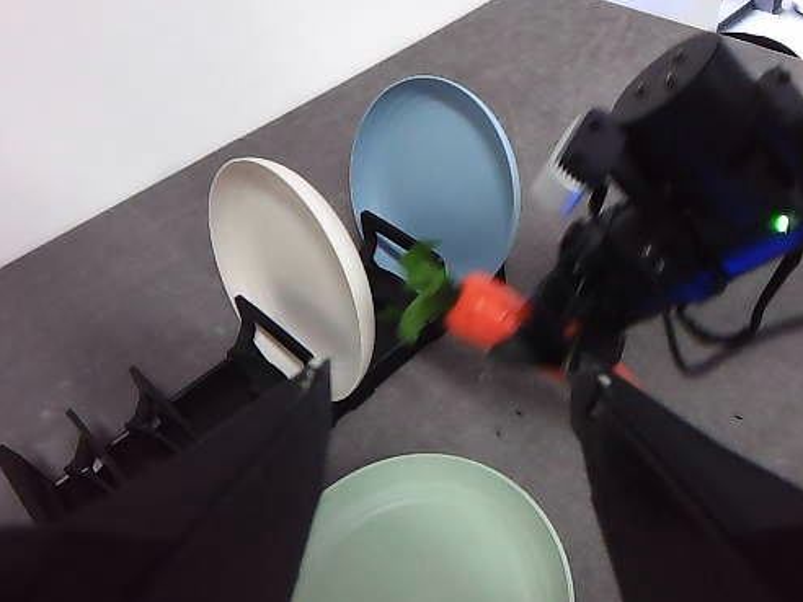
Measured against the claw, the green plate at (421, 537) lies left.
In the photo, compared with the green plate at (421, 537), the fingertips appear higher.
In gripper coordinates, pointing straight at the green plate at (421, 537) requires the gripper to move down.
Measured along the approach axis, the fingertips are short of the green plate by 0.296m.
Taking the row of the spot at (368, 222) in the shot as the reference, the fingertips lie below it.
